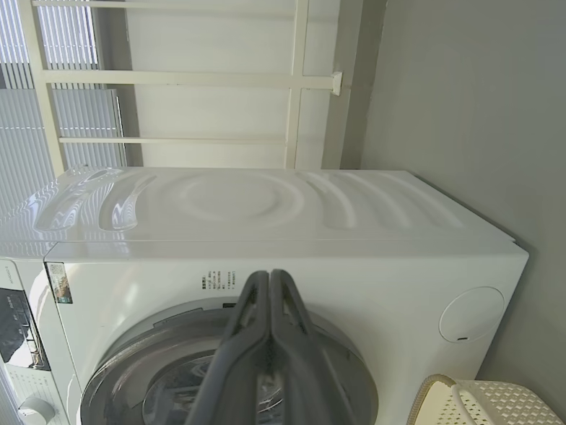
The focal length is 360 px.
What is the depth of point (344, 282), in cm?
49.9
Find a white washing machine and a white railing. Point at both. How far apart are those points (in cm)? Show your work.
White washing machine: at (106, 273), depth ≈ 46.3 cm
White railing: at (48, 76), depth ≈ 100.0 cm
Difference across the image ≈ 63.4 cm
Depth difference = 100.0 − 46.3 = 53.7 cm
Total distance = √(difference across the image² + depth difference²) = √(63.4² + 53.7²) = 83.1 cm
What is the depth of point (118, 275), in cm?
46.5
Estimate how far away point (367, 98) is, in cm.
113.7
